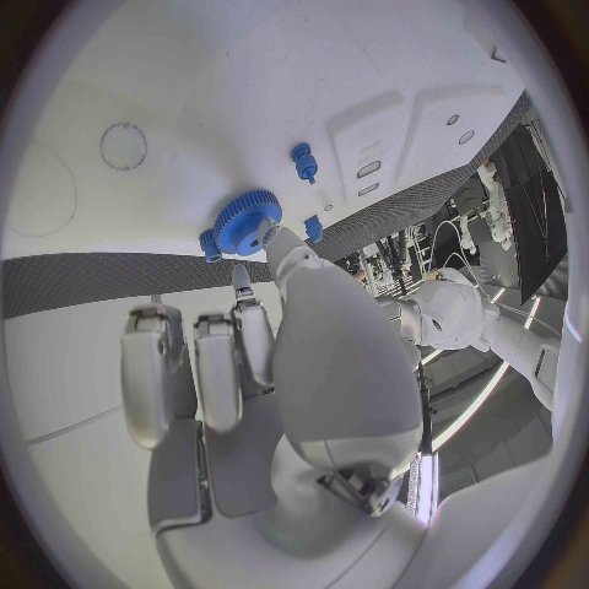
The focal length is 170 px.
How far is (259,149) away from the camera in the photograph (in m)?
0.087

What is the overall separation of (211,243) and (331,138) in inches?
4.89

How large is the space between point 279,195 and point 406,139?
123 millimetres

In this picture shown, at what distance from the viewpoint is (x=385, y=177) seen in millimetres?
150

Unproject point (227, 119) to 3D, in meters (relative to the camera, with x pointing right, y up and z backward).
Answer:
(-0.031, 0.069, -0.061)

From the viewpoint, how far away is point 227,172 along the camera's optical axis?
9.3cm

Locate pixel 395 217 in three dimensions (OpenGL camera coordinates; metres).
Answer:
(0.264, 0.153, -0.346)

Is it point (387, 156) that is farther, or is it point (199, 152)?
point (387, 156)

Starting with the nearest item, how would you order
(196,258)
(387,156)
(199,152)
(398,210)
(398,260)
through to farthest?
(199,152), (387,156), (196,258), (398,210), (398,260)

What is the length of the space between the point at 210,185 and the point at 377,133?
125 millimetres

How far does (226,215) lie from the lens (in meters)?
0.121

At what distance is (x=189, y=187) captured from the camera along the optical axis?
8.9cm

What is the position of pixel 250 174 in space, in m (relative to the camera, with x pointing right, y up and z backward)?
(-0.027, 0.068, -0.104)

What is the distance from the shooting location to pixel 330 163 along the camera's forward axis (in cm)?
11.9

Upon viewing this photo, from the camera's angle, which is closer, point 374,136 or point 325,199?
point 374,136

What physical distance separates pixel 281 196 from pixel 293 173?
0.027m

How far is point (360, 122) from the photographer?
0.266ft

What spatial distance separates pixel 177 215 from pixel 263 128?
8.3 cm

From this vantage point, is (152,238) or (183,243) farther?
(183,243)

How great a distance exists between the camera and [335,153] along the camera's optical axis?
0.107 m

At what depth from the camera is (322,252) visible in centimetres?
42.1

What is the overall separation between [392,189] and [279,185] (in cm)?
16.9

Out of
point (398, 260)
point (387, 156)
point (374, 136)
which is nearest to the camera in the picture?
point (374, 136)
